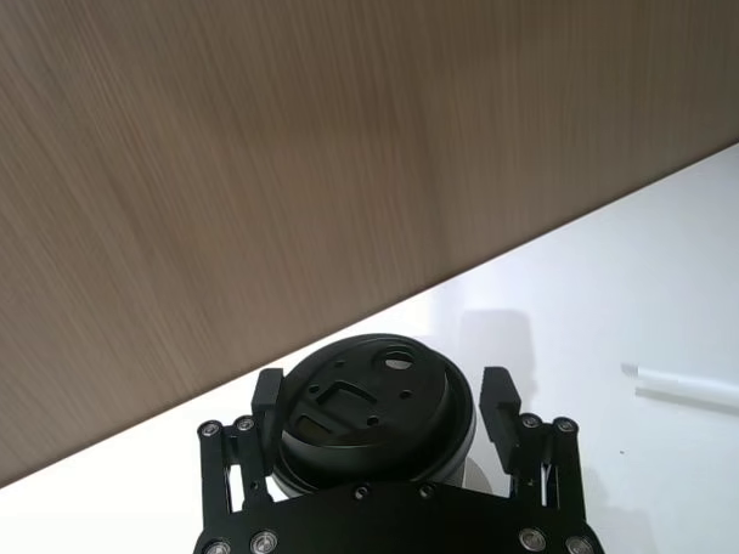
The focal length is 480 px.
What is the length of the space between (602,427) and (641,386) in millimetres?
45

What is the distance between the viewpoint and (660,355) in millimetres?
297

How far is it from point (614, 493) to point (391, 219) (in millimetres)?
261

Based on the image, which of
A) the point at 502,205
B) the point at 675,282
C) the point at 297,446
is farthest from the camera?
the point at 502,205

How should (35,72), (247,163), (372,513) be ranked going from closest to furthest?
(372,513), (35,72), (247,163)

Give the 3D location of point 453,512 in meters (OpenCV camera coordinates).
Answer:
(0.020, 0.056, 0.113)

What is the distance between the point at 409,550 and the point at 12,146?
1.011ft

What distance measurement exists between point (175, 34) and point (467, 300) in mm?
288

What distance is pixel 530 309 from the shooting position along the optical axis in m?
0.371

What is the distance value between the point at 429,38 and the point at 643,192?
304 millimetres

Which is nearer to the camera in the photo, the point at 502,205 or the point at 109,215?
the point at 109,215

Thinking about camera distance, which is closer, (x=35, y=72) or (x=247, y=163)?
(x=35, y=72)

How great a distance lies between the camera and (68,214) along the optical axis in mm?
301

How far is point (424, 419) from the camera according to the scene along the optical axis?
0.513 ft

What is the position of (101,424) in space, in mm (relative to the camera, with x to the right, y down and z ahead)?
(-207, 114, 363)

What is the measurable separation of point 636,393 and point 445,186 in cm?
22.8

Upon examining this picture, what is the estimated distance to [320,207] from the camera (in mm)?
377

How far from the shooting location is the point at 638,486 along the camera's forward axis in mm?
220

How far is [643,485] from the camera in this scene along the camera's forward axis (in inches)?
8.69

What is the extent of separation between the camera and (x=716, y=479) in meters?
0.219

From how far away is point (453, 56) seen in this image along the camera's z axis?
1.249 ft

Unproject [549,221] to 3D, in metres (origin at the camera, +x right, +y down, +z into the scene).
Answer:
(0.187, -0.057, 0.497)

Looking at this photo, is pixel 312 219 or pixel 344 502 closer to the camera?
pixel 344 502
